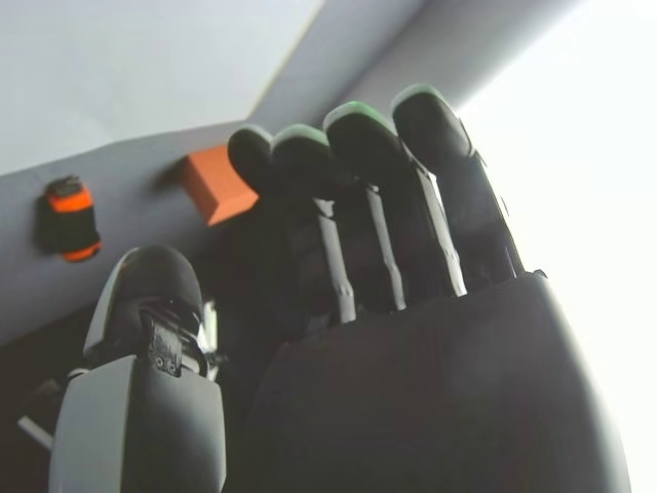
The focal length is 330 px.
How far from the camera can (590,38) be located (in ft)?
0.914
